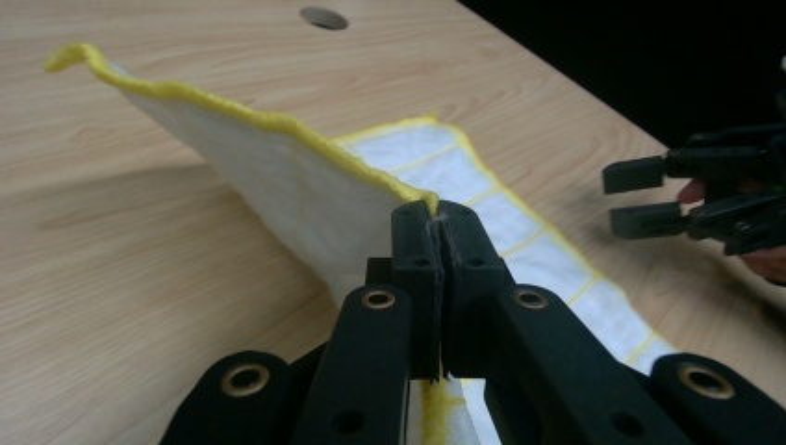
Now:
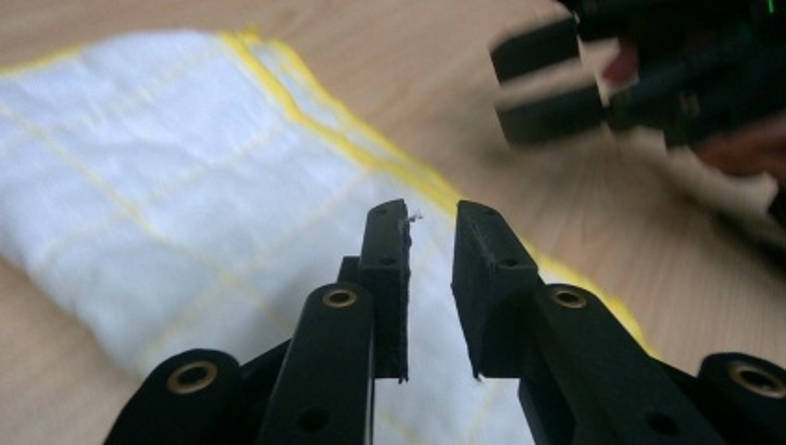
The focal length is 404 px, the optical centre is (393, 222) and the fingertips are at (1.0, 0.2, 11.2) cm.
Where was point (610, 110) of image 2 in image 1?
[687, 220]
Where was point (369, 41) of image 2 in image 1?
[505, 133]
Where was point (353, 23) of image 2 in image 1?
[493, 118]
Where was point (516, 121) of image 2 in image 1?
[622, 218]
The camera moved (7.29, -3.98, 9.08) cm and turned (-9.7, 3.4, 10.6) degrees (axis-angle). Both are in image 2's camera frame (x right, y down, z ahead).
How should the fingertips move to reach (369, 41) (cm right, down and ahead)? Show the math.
Same point in image 1: (505, 133)
Lens distortion: small
With the camera's turn undone = (505, 133) rotated by (9.7, -3.4, -10.6) degrees = (460, 42)
Shift in x = 460 - 369 = 91 px
Pixels from centre = 460 - 393 = 67 px
Depth = (focal length * move right - pixels from centre * move ahead) / shift = (404 * 7.29 - 67 * 9.08) / 91 = (2945.16 - 608.36) / 91 = 2336.8 / 91 = 25.7 cm
Right of the camera = (x - centre x) * depth / focal length = (369 - 393) * 25.7 / 404 = -1.5 cm
Down from the camera = (y - centre y) * depth / focal length = (41 - 222) * 25.7 / 404 = -11.5 cm
Offset = (right, down, depth) - fingertips = (-1.5, -11.5, 25.7) - (1.0, 0.2, 11.2) = (-2.5, -11.7, 14.5) cm
Is that point where the fingertips would close? no
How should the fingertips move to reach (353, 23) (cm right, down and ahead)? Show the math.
Same point in image 1: (493, 118)
Lens distortion: small
With the camera's turn undone = (493, 118) rotated by (9.7, -3.4, -10.6) degrees = (445, 27)
Shift in x = 445 - 353 = 92 px
Pixels from centre = 445 - 393 = 52 px
Depth = (focal length * move right - pixels from centre * move ahead) / shift = (404 * 7.29 - 52 * 9.08) / 92 = (2945.16 - 472.16) / 92 = 2473 / 92 = 26.9 cm
Right of the camera ~ -2.7 cm
Down from the camera ~ -13.4 cm
Offset = (right, down, depth) - fingertips = (-2.7, -13.4, 26.9) - (1.0, 0.2, 11.2) = (-3.7, -13.6, 15.7) cm
Is that point where the fingertips would close? no
